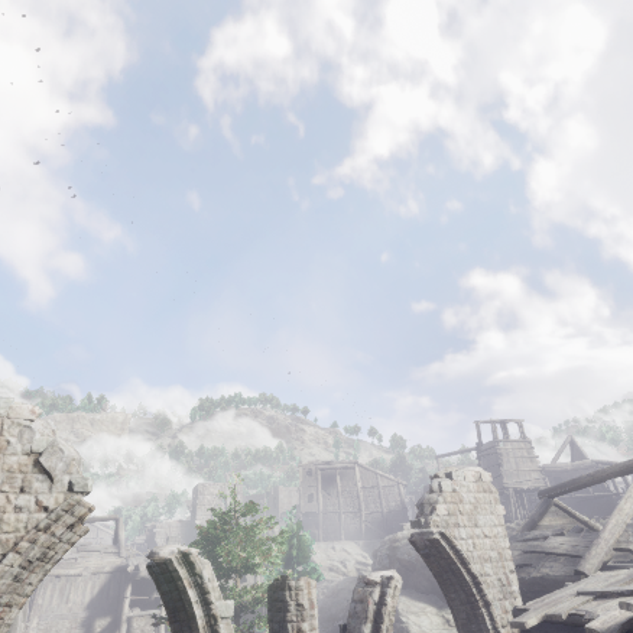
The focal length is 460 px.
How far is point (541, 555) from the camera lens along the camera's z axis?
14.4 m

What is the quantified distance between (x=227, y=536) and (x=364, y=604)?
7.11m

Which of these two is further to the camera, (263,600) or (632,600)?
(263,600)

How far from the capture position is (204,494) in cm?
5946

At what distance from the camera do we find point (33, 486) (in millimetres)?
7335

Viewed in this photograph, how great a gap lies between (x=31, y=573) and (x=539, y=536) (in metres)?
15.1

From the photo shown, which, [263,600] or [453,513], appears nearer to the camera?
[453,513]

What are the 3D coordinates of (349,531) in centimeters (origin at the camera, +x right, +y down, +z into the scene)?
(371, 2520, 5269)

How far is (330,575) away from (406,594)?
19.5 m

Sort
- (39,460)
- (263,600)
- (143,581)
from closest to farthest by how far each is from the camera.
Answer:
1. (39,460)
2. (263,600)
3. (143,581)

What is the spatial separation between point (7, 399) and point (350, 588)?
35361 millimetres

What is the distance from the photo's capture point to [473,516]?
12677 mm

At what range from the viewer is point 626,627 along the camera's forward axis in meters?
8.14

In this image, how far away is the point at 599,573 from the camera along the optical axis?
12.1m

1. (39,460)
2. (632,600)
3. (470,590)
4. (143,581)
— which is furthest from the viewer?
(143,581)

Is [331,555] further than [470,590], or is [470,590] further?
[331,555]

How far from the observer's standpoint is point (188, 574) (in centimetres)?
782

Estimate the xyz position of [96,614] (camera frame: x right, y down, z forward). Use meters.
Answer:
(-14.29, 19.46, 28.70)

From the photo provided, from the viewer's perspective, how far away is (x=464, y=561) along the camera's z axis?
37.7 ft

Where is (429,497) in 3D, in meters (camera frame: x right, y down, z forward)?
(3.04, 4.95, 12.31)

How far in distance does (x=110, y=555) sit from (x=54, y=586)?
12.1ft

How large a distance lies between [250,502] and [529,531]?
1057 centimetres

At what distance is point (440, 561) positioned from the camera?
11473 millimetres
